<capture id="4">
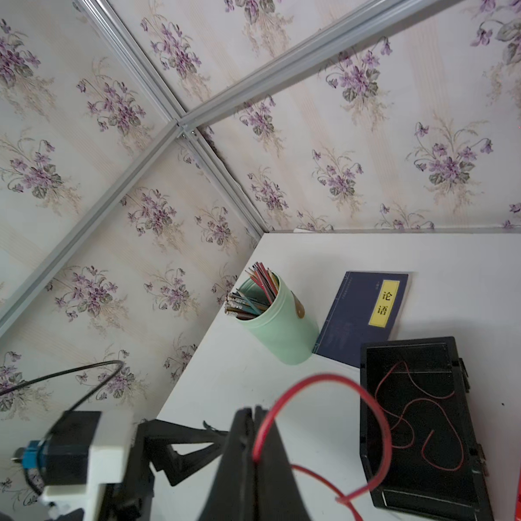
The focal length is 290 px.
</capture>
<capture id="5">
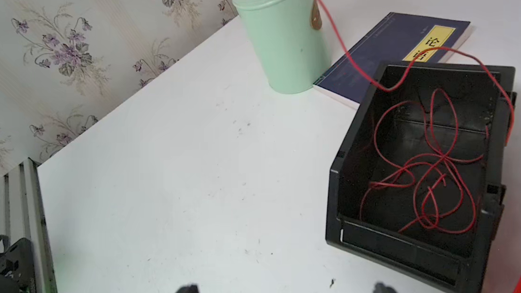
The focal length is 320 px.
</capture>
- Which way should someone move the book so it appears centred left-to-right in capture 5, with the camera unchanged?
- left
